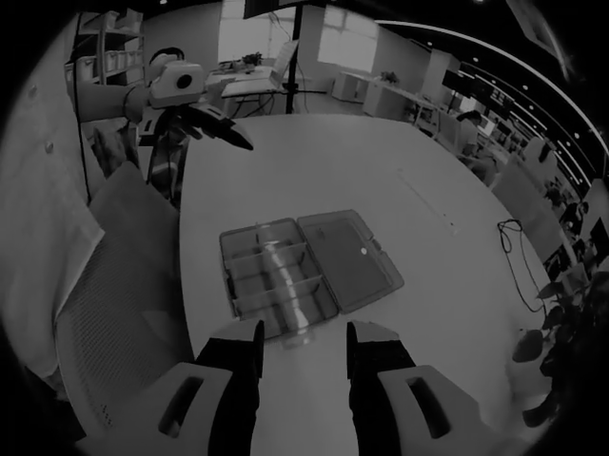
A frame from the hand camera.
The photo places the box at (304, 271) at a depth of 29.7 centimeters.
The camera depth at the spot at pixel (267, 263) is 28.6 centimeters.
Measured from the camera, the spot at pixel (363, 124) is 78.3 centimeters away.
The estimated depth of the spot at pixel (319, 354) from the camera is 22.3 centimeters.
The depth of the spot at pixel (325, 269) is 27.5 centimeters.
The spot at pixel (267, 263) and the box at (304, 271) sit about 5.6 centimeters from each other.
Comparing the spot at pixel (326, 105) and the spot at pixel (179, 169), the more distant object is the spot at pixel (326, 105).
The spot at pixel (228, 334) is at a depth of 8.2 centimeters.
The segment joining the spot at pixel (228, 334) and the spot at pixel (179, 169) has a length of 110.6 centimeters.
